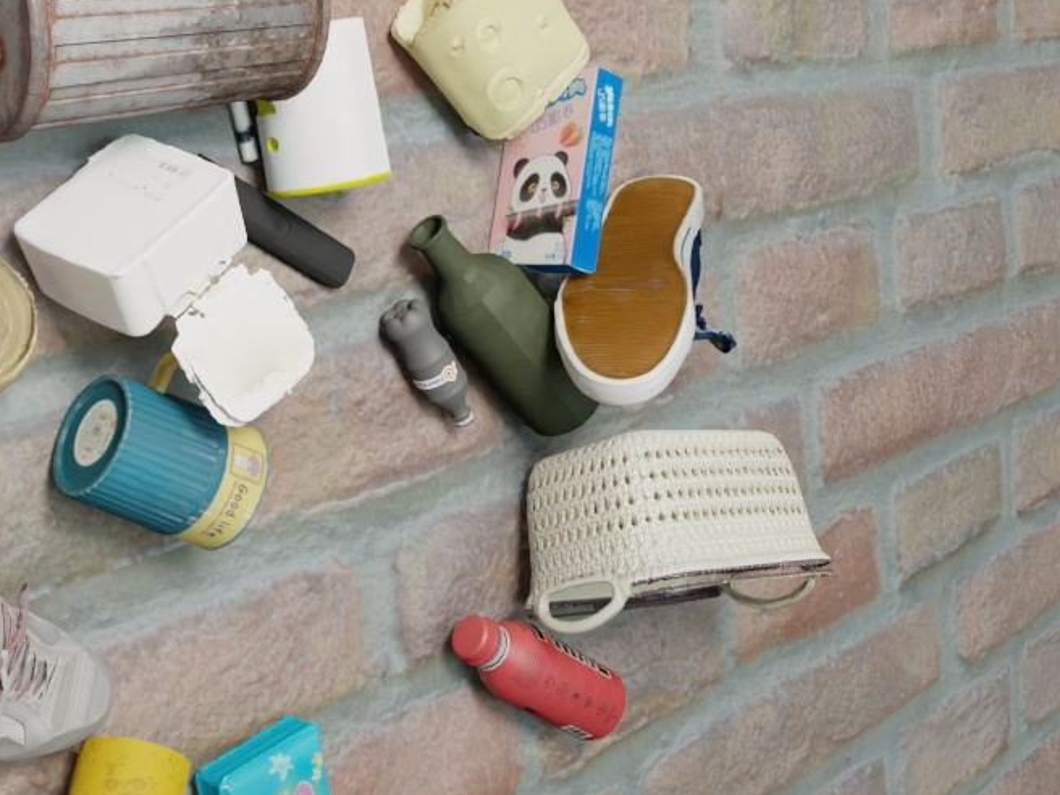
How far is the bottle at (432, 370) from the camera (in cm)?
109.3
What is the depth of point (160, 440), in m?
0.87
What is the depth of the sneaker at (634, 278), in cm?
116.3
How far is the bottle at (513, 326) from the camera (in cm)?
111.6
